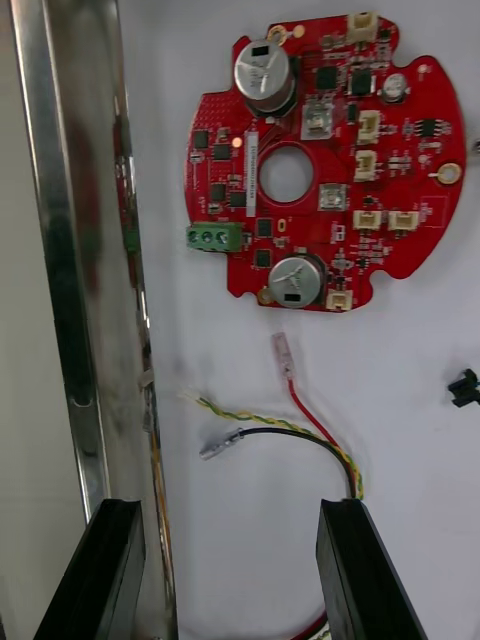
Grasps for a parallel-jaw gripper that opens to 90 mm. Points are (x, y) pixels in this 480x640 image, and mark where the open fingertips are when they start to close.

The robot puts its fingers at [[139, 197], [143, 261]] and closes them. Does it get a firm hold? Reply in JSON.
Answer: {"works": false, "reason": "misses"}

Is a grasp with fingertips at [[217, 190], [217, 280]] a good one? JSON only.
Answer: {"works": true}

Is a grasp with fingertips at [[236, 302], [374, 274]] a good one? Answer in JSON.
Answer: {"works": true}

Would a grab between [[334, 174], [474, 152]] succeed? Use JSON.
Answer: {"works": false, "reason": "misses"}

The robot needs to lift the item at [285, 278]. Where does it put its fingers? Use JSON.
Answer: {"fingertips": [[259, 238], [336, 322]]}

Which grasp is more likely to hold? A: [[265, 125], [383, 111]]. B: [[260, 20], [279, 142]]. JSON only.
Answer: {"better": "B", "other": "finger_hits_object"}

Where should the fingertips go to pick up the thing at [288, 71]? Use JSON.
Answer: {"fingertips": [[220, 123], [322, 39]]}

